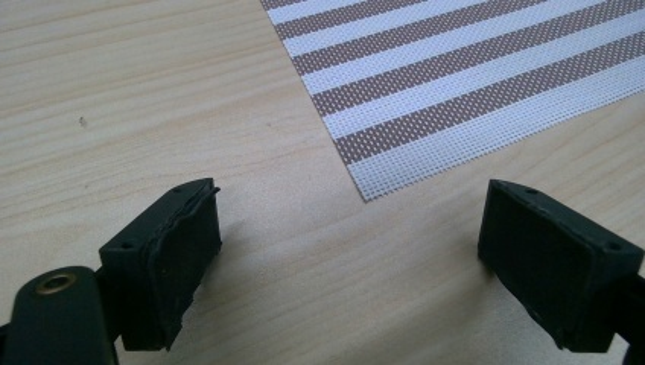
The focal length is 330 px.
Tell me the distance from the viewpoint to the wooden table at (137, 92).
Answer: Approximately 5.2 inches.
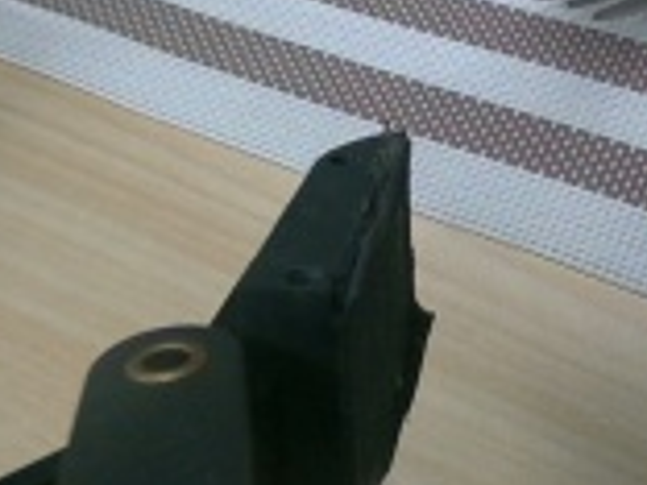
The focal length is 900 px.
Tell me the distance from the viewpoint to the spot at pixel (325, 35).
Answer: Approximately 7.3 inches.
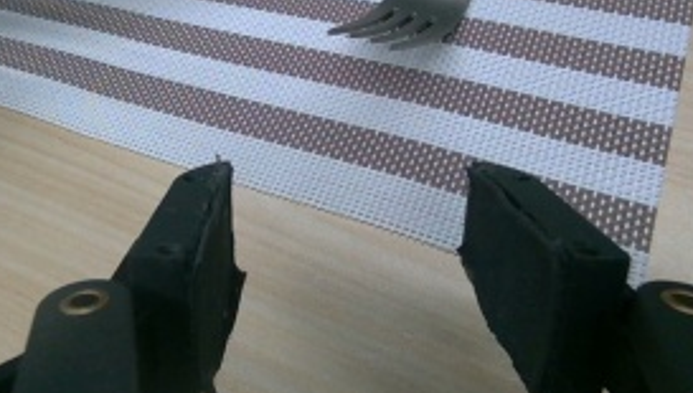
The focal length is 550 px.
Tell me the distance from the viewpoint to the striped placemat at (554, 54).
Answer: Approximately 6.0 inches.
